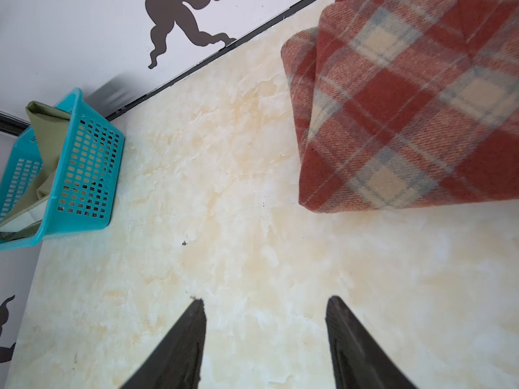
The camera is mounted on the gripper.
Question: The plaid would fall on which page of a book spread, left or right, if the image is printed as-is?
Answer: right

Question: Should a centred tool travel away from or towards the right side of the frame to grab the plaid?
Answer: towards

